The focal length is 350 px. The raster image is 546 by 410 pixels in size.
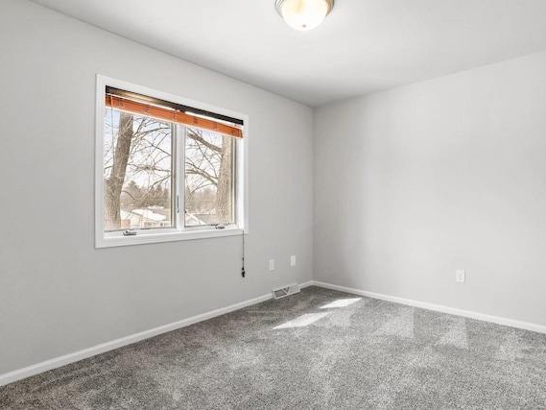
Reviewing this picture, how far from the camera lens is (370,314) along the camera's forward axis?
11.0 ft

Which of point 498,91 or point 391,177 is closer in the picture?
point 498,91

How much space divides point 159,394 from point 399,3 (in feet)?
9.17

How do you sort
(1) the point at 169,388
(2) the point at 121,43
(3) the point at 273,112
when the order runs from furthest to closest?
(3) the point at 273,112
(2) the point at 121,43
(1) the point at 169,388

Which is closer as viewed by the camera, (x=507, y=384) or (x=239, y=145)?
(x=507, y=384)

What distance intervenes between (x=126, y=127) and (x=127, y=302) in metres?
1.40

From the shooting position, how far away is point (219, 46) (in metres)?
2.84

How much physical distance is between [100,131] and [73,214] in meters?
0.63

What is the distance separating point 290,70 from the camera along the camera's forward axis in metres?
3.33

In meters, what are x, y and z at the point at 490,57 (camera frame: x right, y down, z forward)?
(1.89, -1.28, 2.98)

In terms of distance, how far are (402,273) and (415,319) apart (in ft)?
2.03

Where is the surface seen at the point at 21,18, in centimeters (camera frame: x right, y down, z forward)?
(-158, -117, 221)

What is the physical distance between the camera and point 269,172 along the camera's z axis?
155 inches

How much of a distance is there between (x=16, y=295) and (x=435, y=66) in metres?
3.74

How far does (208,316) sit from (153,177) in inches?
54.5

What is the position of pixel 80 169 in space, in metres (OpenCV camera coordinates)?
(-1.35, -0.25, 2.46)

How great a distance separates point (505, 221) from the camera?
306 cm

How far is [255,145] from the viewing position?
3.78 m

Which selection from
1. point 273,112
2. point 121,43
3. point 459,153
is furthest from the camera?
point 273,112

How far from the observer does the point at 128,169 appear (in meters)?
2.85

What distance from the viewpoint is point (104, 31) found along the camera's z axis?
2.59 meters

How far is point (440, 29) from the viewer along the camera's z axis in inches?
99.2

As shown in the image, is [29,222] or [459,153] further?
[459,153]
